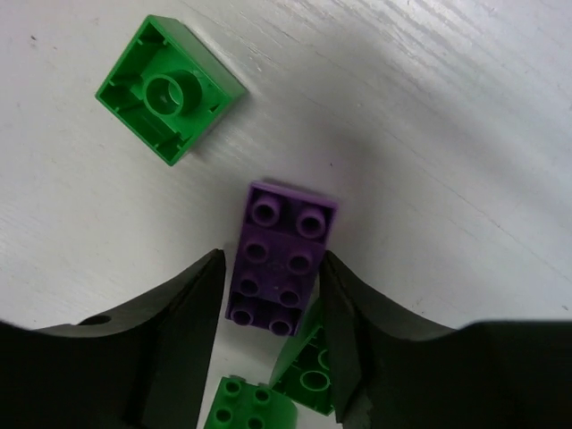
If we cropped this photo down to only its right half, would the green lego at (167, 88) still be in it? Answer: no
Reading this image like a line of Arabic text, which would you reach first, the purple brick at (287, 225) or the green lego at (167, 88)? Answer: the purple brick
If y coordinates were measured upward from the bottom edge of the photo, which of the green lego at (167, 88) or the purple brick at (287, 225) would have the smaller y? Answer: the purple brick
